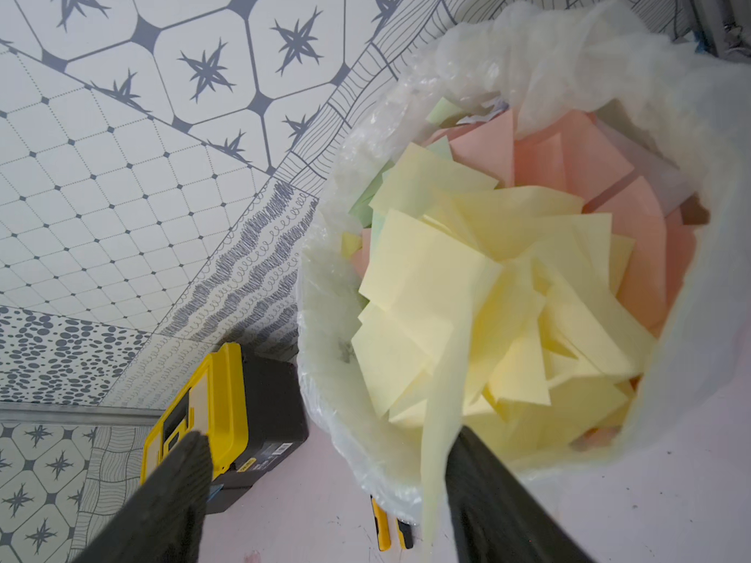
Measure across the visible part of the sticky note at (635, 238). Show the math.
Actual size ≈ 5.3 cm
Edges: (624, 188), (656, 323)
Apparent size = sqrt((656 - 624)^2 + (323 - 188)^2) = 139 px
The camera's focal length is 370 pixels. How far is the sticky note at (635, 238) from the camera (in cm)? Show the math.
Depth = focal length * actual size / apparent size = 370 * 5.3 / 139 = 14.1 cm
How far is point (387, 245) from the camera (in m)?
0.206
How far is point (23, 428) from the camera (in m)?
0.806
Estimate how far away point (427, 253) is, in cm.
18.3
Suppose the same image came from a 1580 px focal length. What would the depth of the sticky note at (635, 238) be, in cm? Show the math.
Depth = focal length * actual size / apparent size = 1580 * 5.3 / 139 = 60.2 cm
